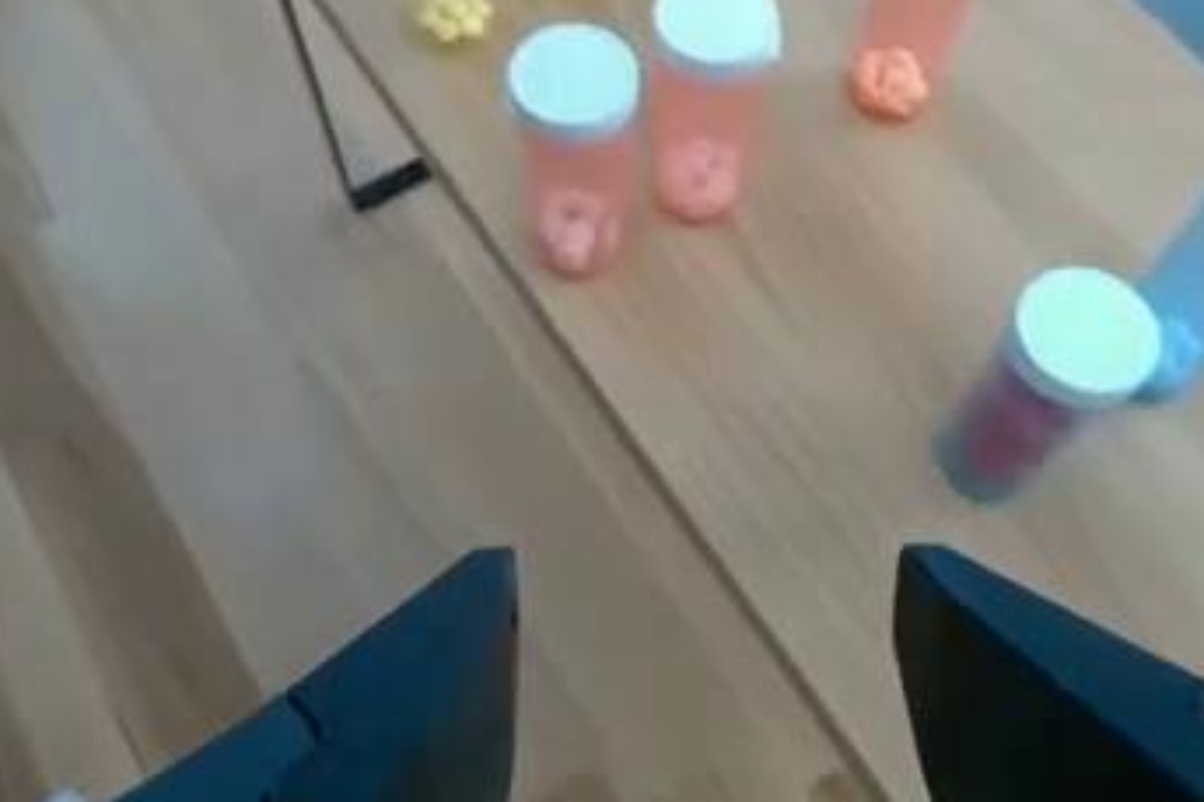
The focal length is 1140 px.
How wide is the white cap near x=575, y=75, so I know how far to open the claw (cm)? Number only.
2.6
Measure the pink medicine bottle near x=715, y=12 to the white cap near x=575, y=75, straight line. (Unit: cm) Number only.
3.5
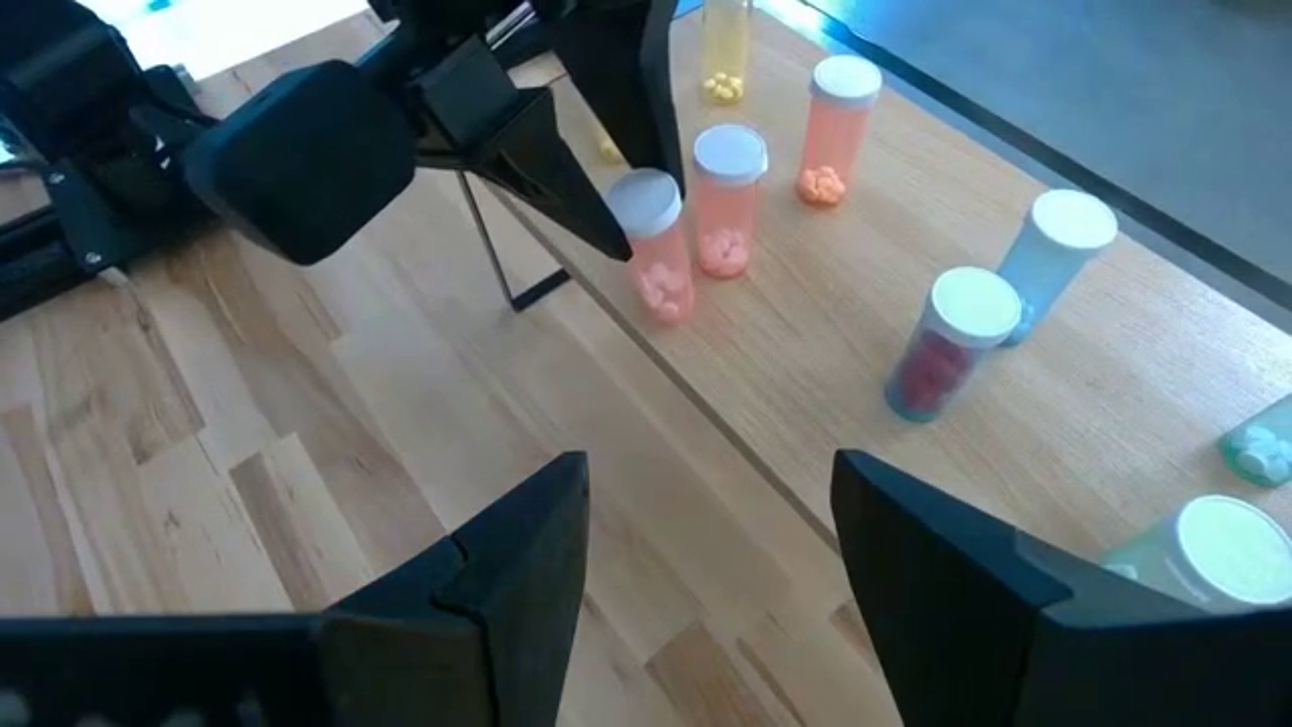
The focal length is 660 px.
How wide is the pink medicine bottle near x=729, y=144, so I know how far to open the claw (cm)? Number only.
2.3
Measure the yellow bottle near x=723, y=49 to the pink medicine bottle near x=729, y=144, straight line. (Unit: cm) Number only.
11.2
